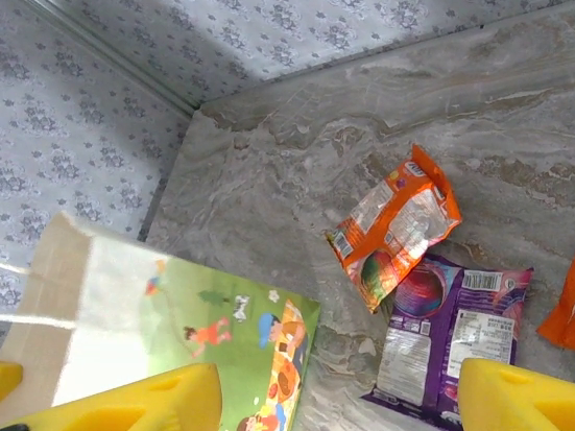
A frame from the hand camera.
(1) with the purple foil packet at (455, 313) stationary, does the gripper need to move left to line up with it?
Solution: No.
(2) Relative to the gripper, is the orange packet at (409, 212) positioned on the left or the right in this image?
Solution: Right.
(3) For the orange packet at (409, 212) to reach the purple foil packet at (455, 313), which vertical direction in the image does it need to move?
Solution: Down.
